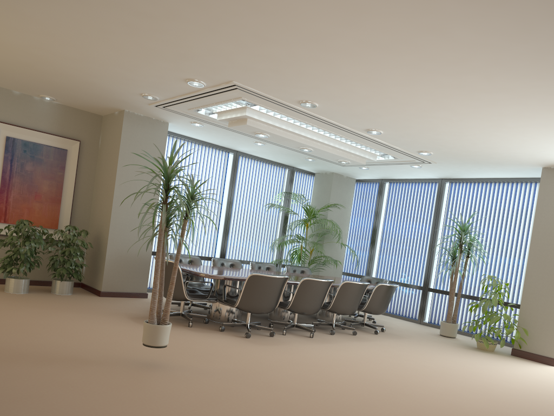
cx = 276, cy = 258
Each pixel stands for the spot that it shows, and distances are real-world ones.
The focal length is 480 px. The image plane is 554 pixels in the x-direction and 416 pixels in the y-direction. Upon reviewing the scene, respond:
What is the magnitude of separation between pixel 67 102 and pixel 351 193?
646cm

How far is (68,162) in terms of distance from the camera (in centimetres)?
806

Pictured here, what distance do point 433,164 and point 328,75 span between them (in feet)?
14.3

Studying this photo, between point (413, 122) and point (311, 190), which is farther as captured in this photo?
point (311, 190)

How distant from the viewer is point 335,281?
26.9 feet

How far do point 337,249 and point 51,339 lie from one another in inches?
300

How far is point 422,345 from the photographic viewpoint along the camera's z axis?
292 inches

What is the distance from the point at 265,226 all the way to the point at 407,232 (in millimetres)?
3159

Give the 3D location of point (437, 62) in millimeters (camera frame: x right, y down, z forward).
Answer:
(1411, -1724, 4195)

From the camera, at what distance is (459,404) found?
4.53 meters

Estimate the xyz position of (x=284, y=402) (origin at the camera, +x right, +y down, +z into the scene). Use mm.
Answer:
(60, 1170, 3898)

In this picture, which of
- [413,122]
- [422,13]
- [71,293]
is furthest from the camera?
[71,293]

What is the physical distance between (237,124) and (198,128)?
1.62m

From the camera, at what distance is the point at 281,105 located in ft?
20.1

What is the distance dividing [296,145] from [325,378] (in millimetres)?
4163

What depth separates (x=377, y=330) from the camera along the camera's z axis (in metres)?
7.88

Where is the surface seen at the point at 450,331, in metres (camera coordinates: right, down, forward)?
(3.14, 1.32, 8.62)

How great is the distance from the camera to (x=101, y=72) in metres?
5.85

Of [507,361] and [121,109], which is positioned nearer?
[507,361]

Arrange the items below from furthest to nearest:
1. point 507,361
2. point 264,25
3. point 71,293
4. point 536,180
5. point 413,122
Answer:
point 536,180, point 71,293, point 507,361, point 413,122, point 264,25

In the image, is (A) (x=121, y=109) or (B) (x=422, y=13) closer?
(B) (x=422, y=13)

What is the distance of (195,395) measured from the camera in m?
3.76

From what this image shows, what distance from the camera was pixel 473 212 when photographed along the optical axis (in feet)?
30.7
